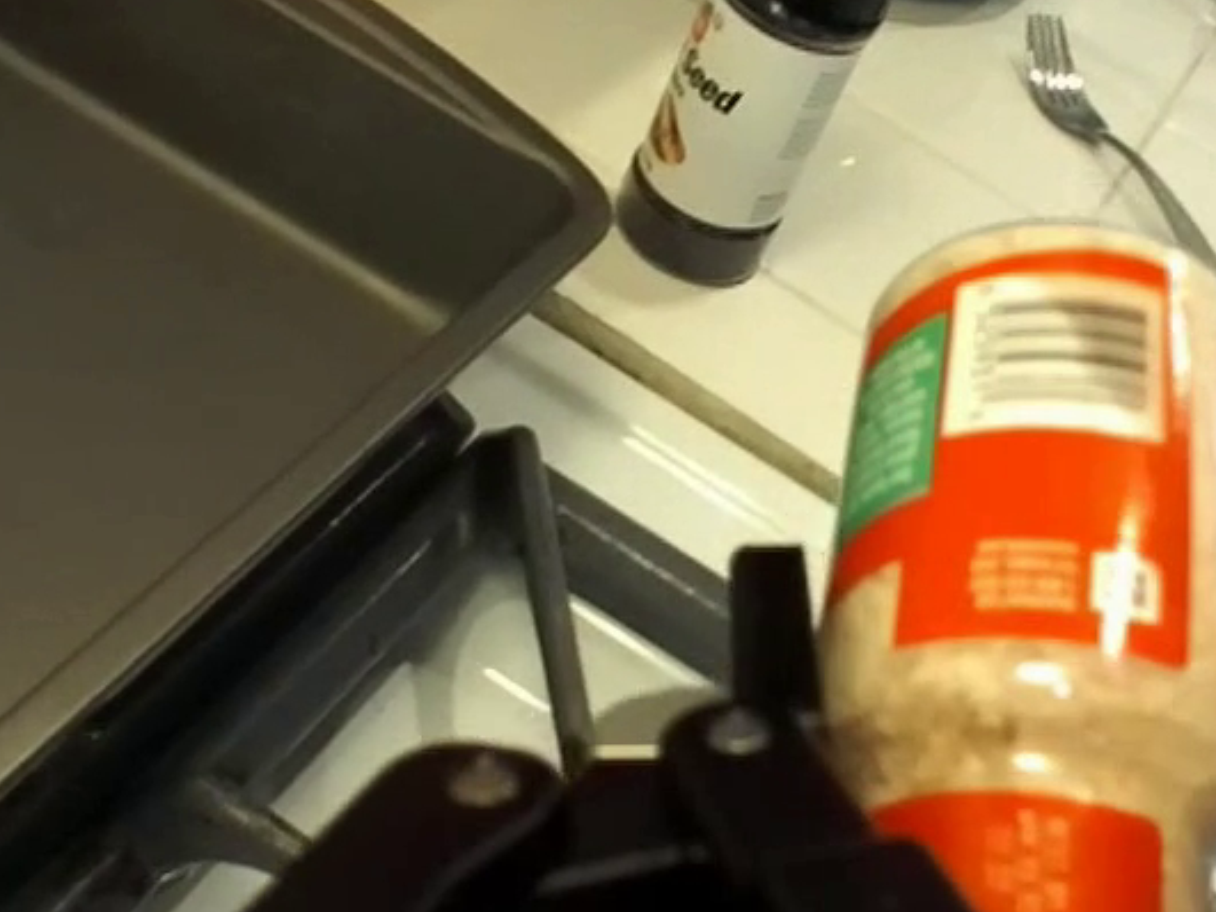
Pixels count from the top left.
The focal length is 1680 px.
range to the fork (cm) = 61.8
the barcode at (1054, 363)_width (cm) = 1.9
